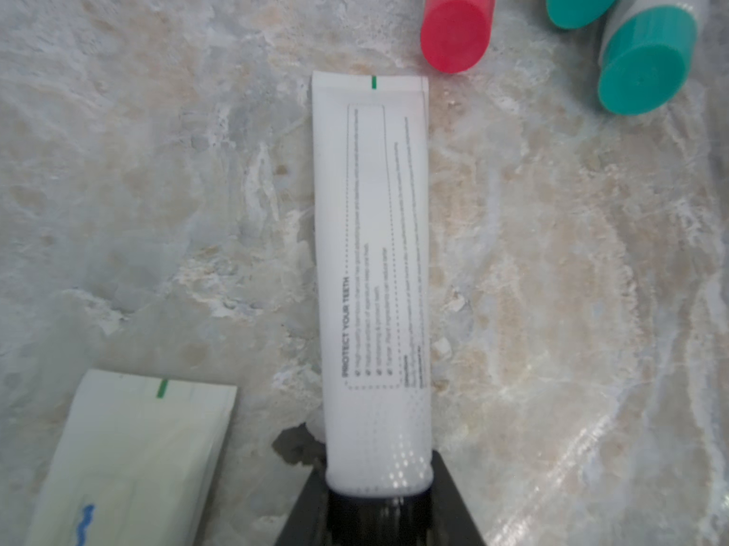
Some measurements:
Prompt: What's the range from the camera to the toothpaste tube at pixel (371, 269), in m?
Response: 0.100 meters

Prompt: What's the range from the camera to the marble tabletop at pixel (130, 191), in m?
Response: 0.121 meters

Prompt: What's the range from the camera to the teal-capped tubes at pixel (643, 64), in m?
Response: 0.116 meters

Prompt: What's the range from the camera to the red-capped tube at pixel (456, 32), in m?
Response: 0.120 meters

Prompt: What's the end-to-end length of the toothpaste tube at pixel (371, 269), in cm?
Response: 13.3 centimeters

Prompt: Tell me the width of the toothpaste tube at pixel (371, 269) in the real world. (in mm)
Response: 35 millimeters

